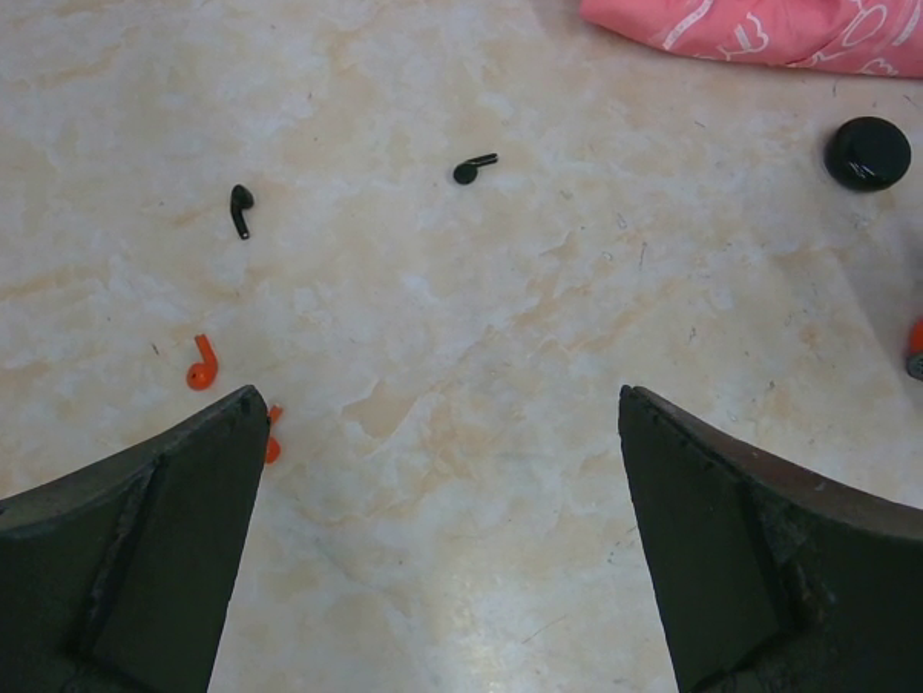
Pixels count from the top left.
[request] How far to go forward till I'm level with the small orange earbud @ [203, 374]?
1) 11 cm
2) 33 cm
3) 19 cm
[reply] 1
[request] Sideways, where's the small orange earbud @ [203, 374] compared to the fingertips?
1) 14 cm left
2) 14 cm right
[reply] 1
